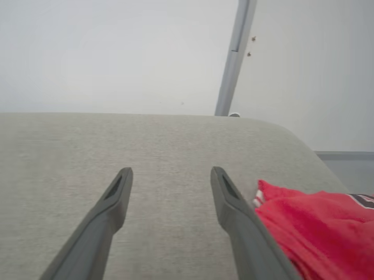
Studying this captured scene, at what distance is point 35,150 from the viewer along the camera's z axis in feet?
0.830

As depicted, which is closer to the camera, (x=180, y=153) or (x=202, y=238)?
(x=202, y=238)

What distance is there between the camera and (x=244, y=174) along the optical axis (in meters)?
0.270

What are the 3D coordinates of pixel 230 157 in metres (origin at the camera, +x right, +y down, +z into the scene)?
(0.065, 0.026, 0.298)

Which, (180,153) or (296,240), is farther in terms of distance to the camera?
(180,153)

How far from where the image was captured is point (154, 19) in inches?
16.67

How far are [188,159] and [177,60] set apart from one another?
0.313 metres

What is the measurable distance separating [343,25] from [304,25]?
0.378 ft

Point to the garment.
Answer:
[327,226]

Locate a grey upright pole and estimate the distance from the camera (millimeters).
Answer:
(235, 58), 516 millimeters

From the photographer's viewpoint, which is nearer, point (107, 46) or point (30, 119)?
point (30, 119)

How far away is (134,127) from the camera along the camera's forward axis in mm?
333

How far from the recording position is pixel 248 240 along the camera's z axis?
0.220 ft

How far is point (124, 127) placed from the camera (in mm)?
329

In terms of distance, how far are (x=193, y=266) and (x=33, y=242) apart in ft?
0.482

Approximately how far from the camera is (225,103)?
0.586 meters

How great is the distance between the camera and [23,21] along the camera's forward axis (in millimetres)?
365

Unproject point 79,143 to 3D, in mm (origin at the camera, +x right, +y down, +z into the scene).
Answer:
(-163, 6, 277)

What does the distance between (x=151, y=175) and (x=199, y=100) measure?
371 mm
